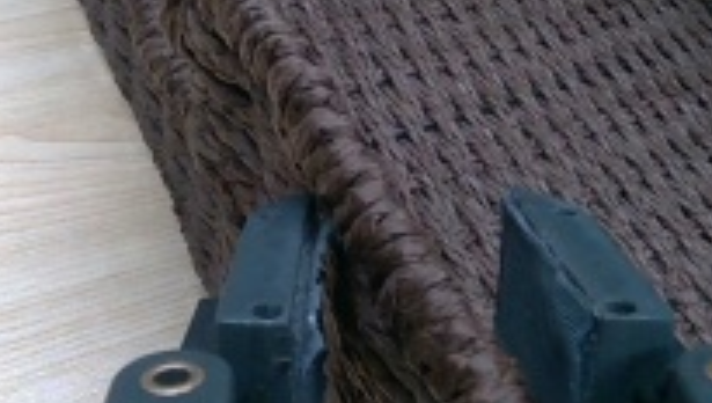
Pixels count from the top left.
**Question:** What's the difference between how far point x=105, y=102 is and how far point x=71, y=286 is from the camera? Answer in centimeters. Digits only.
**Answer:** 4.7

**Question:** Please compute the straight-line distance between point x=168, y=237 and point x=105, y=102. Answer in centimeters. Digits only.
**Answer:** 6.2

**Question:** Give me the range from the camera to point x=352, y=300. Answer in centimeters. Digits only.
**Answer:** 9.5

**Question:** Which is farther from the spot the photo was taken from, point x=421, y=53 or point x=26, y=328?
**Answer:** point x=421, y=53

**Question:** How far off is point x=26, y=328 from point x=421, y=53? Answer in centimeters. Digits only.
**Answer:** 16.3

